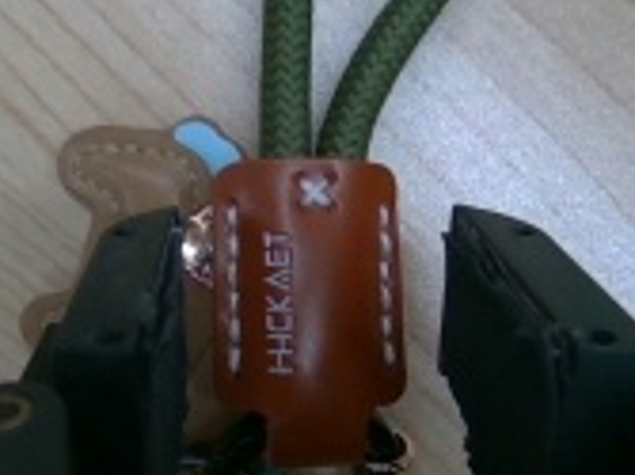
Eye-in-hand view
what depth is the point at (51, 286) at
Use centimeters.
Close to 12.3 cm.
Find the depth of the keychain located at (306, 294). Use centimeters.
Estimated at 10.6 cm.
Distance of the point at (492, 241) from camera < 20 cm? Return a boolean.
true
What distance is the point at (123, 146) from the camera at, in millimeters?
120 mm or so.
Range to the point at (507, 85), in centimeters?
The depth is 12.8 cm.
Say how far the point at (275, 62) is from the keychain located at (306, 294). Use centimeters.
approx 3.3 cm
